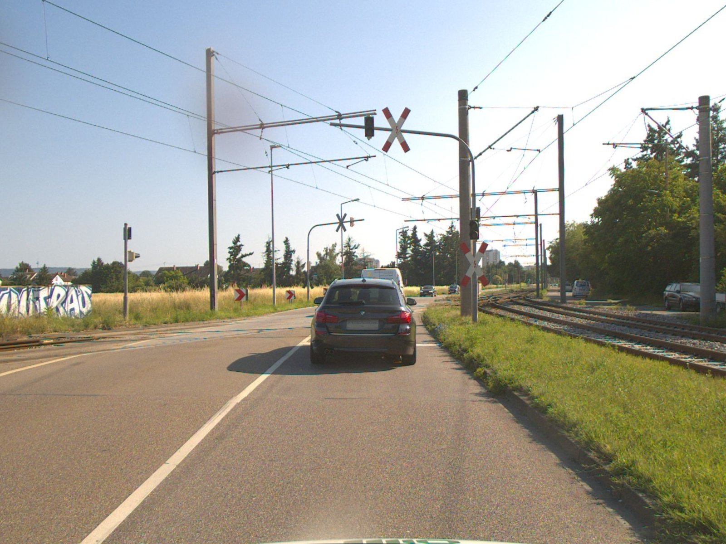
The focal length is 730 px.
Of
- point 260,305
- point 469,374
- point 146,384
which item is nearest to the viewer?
point 146,384

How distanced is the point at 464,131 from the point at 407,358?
543 inches

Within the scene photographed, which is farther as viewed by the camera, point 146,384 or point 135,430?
point 146,384

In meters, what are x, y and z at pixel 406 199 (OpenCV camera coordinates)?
(3.16, -5.10, 53.61)

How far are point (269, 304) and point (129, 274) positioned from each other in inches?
662

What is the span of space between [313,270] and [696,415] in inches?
1788

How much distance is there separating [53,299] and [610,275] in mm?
46616

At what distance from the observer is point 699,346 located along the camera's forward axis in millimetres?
16037

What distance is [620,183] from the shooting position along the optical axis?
56.3 meters

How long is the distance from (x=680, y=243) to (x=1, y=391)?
160ft

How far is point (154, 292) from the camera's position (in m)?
29.0

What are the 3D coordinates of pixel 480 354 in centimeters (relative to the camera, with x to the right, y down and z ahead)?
(200, 133, 1242)

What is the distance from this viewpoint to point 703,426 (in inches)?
240

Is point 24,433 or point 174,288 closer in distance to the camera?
point 24,433

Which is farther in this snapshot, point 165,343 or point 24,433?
point 165,343

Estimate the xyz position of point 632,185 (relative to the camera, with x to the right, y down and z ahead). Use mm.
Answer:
(19926, -6090, 54185)

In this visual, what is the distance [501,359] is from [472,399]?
8.14 ft

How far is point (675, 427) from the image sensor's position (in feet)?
19.9

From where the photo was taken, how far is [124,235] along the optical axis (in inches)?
971

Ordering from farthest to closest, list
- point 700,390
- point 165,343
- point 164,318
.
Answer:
point 164,318 → point 165,343 → point 700,390

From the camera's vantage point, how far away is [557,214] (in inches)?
1999

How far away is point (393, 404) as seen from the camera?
8773 mm

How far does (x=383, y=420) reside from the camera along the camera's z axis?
7773mm
